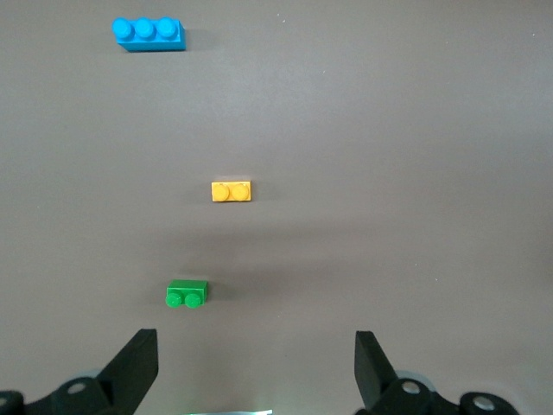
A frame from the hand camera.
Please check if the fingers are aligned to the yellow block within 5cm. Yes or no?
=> no
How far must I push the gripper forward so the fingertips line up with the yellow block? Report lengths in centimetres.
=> 38.0
